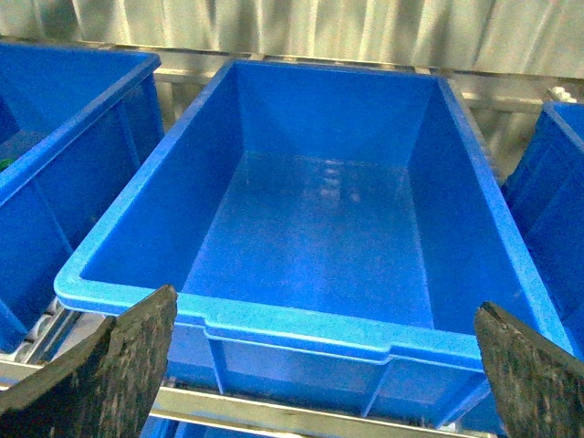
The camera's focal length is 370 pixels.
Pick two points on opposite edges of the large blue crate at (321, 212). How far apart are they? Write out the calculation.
Real size ~ 34.9 cm
Edge pixels: (110, 208), (532, 263)
Size in the image = sqrt((532 - 110)**2 + (263 - 208)**2) = 426 px
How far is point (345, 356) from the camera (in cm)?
22.8
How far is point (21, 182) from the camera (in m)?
0.355
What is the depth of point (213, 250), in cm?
51.6
